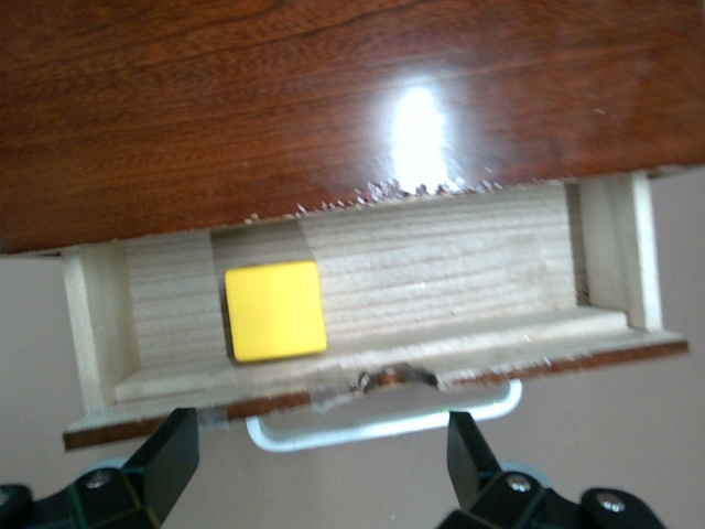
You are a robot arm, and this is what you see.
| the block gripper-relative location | left: 1.2 in, up: 1.1 in, forward: 2.5 in |
